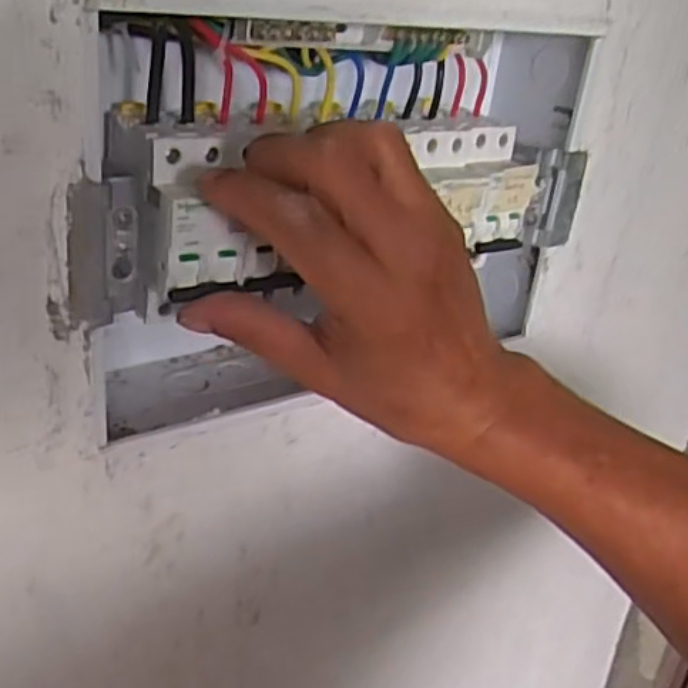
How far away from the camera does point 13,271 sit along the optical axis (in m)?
0.29

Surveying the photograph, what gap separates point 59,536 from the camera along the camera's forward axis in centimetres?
35.4

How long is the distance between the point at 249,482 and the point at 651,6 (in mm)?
341

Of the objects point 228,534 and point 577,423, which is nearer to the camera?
point 577,423

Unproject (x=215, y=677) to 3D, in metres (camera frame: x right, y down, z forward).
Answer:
(-0.075, 0.196, 0.475)

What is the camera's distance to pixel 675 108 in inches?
19.70

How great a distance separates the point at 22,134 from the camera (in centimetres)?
27.4

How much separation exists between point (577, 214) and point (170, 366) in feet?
0.84

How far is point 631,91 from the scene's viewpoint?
1.533ft

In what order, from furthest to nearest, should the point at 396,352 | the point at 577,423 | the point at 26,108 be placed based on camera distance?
the point at 577,423 → the point at 396,352 → the point at 26,108

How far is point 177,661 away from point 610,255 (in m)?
0.36

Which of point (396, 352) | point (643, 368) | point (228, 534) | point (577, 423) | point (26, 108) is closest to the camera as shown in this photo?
point (26, 108)

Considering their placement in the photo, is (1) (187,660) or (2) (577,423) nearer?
(2) (577,423)

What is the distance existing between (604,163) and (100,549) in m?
0.35

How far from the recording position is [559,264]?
0.50 meters

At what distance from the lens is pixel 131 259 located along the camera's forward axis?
12.81 inches

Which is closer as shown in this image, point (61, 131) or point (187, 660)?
point (61, 131)

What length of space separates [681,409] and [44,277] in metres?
0.58

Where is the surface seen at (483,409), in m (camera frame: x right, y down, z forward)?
(0.059, 0.028, 0.341)

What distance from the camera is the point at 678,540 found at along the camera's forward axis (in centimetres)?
32.5

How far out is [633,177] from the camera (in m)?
0.50

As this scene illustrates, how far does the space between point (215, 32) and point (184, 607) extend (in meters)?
0.29

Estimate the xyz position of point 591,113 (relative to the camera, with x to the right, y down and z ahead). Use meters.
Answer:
(0.140, -0.130, 0.455)
